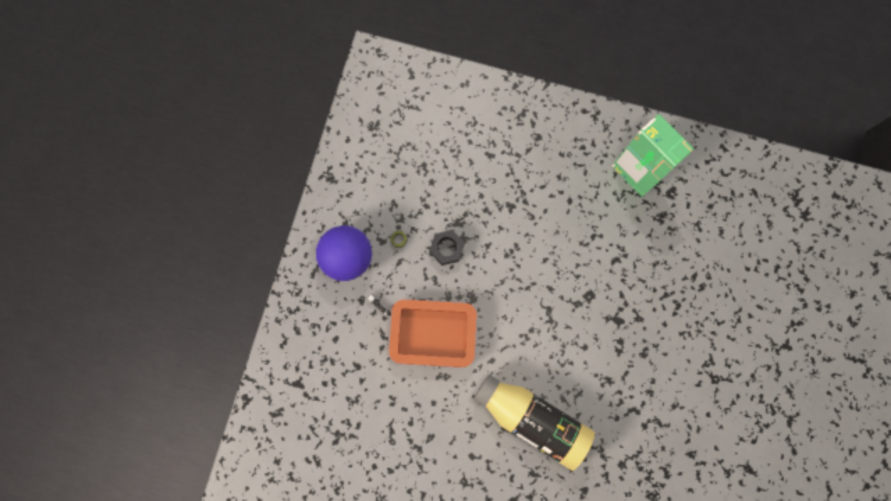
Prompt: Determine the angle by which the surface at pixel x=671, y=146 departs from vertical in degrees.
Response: 90

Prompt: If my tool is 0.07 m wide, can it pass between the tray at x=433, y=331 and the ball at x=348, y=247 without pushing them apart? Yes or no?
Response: no

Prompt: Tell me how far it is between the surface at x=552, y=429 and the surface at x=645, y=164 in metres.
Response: 0.27

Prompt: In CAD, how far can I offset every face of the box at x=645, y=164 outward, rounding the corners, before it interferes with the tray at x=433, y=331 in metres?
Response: 0.22

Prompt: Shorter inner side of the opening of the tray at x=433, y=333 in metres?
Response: 0.05

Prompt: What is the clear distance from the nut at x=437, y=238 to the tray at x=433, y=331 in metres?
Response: 0.04

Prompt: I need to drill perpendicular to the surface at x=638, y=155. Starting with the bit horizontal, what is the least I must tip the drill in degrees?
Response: 0

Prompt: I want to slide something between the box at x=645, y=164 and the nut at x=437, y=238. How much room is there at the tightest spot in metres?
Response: 0.18

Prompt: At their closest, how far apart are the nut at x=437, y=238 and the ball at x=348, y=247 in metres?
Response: 0.06

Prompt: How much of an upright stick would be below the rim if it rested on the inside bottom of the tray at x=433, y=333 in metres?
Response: 0.01

